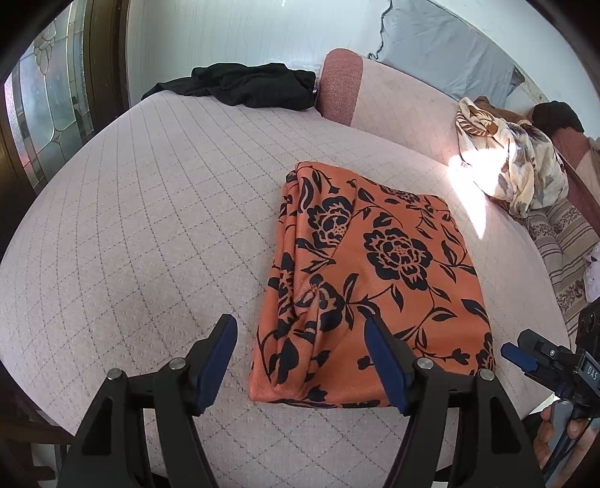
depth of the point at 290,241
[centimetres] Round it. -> Approximately 21 centimetres.
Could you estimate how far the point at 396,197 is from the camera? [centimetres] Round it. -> 28 centimetres or so.
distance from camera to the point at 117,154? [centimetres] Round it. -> 29 centimetres.
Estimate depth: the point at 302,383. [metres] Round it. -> 0.13 metres.
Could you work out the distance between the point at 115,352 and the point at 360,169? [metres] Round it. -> 0.44 metres
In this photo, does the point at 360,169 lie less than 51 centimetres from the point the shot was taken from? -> Yep
